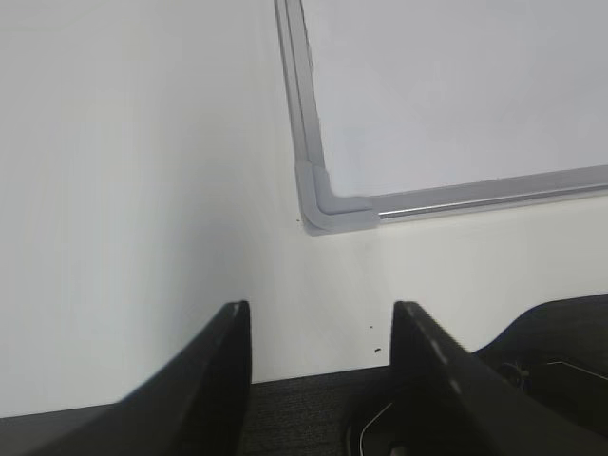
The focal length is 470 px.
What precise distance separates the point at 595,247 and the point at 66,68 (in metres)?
0.379

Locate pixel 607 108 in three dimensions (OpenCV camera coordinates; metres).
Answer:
(0.202, -0.069, 0.314)

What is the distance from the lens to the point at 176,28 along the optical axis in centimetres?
34.6

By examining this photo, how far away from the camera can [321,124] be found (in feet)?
1.052

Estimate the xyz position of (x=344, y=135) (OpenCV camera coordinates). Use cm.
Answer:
(2.7, -5.3, 31.8)

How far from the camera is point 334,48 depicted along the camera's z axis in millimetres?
333

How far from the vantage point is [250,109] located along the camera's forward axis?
0.329 meters

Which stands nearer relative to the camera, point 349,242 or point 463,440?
point 463,440

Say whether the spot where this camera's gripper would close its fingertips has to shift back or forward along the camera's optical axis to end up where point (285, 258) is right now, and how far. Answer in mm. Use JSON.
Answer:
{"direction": "forward", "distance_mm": 183}

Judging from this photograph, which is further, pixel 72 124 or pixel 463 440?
pixel 72 124

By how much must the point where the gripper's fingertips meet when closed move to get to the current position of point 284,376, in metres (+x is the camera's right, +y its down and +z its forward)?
(-0.015, 0.065, 0.166)

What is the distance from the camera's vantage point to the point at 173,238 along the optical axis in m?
0.310

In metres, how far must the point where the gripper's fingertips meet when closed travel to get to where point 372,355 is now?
0.180

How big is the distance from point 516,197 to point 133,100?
10.56 inches

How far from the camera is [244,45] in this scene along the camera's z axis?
0.341 m

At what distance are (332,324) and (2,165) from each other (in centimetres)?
25.0

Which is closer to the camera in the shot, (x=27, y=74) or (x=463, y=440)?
(x=463, y=440)

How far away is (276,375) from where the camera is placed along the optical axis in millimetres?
287

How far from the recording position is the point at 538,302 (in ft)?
0.954

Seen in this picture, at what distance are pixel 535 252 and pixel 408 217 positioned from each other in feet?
0.268

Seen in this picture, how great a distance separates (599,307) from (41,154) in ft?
1.240

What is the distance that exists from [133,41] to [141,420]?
33.2 cm

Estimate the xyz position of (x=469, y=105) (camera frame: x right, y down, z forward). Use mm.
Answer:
(112, -72, 319)

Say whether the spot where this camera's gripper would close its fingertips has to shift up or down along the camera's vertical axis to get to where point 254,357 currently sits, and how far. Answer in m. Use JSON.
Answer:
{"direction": "down", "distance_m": 0.055}

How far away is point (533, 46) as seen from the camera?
32.7 centimetres
